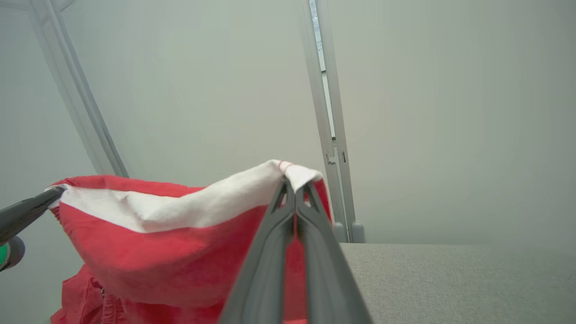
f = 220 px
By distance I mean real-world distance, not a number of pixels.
Point column 529, row 261 lies at a distance from point column 65, row 162 of about 1422 millimeters.
Point column 443, row 206 lies at a distance from point column 253, row 140 of about 643 millimeters.
Point column 446, row 217 lies at a distance from point column 319, row 36 of about 662 millimeters.
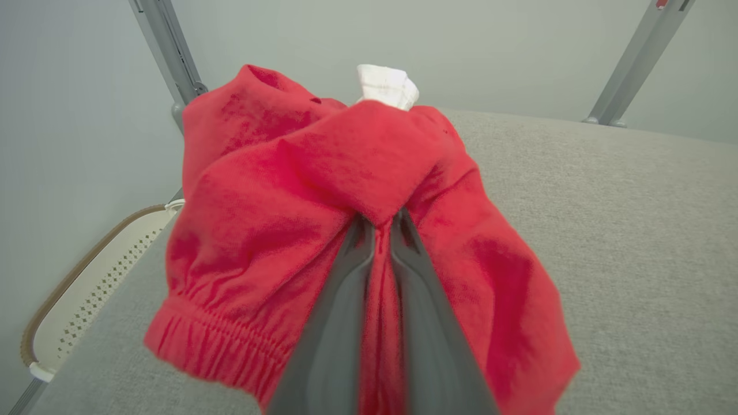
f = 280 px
Point column 174, row 191 lies at a distance from point column 633, row 251 of about 830 millimeters.
Point column 143, row 85 lies at a distance from point column 534, row 243 of about 725 millimeters.
Point column 132, row 214 lies at a distance from point column 148, row 104 of about 233 millimeters.
